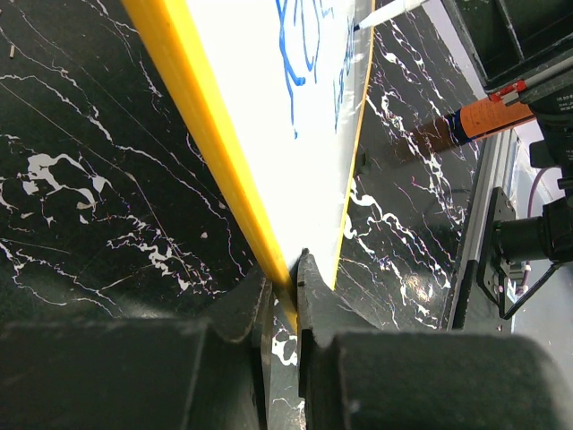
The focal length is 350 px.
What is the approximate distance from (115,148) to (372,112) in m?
0.29

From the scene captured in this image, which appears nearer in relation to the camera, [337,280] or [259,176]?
[259,176]

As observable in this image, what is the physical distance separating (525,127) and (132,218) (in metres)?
0.78

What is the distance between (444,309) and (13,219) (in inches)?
16.63

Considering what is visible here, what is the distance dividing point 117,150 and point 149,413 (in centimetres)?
21.9

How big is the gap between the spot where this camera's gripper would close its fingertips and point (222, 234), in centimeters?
11.5

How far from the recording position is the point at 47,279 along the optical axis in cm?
18.4

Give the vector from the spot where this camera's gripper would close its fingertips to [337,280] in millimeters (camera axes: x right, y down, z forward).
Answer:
(46, 37, 167)

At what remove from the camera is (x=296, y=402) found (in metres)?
0.26

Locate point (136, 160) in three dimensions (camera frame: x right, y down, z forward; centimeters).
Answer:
(-9.8, -3.7, 22.6)

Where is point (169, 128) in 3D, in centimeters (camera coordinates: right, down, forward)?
(-8.3, -6.3, 24.5)

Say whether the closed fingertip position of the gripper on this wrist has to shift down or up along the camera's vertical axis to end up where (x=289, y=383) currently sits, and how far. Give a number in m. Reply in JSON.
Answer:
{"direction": "down", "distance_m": 0.106}

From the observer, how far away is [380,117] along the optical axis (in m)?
0.41

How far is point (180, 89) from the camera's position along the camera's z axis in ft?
0.18

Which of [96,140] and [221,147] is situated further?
[96,140]

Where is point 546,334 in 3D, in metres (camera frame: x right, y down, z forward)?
(0.447, 0.201, 0.596)

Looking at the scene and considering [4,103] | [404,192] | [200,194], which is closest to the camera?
[4,103]

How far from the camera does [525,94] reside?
22.1 centimetres

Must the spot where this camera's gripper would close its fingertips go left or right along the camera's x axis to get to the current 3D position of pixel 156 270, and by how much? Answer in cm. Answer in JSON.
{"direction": "left", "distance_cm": 8.1}

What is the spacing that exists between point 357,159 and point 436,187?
0.16 m

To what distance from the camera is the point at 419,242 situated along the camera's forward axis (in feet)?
1.35

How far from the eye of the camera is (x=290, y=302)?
4.69 inches

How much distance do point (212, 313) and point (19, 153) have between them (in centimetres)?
17.5

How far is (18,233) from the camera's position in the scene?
0.593 feet

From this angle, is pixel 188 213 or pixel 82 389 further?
pixel 188 213

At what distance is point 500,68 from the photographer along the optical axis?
8.73 inches

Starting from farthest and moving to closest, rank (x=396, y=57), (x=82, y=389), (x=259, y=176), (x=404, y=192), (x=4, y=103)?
(x=396, y=57)
(x=404, y=192)
(x=4, y=103)
(x=259, y=176)
(x=82, y=389)
